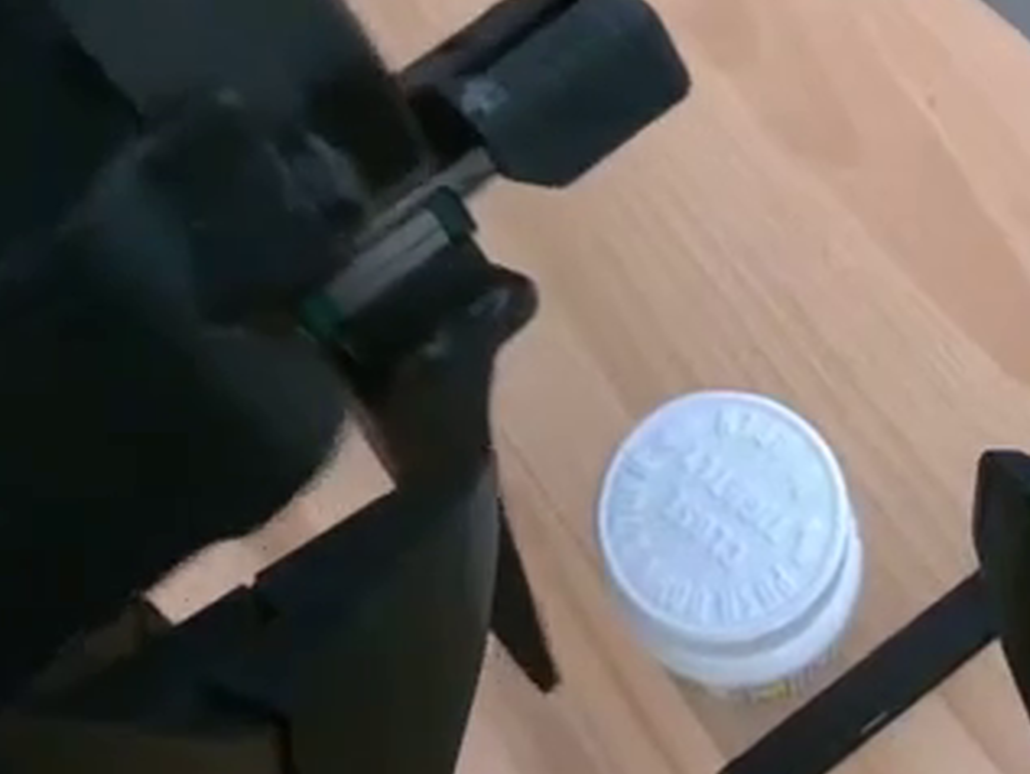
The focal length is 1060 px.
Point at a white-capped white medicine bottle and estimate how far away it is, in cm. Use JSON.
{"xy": [726, 541], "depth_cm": 18.0}
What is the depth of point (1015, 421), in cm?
27.4
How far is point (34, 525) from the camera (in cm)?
8.6
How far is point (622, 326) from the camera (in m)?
0.300
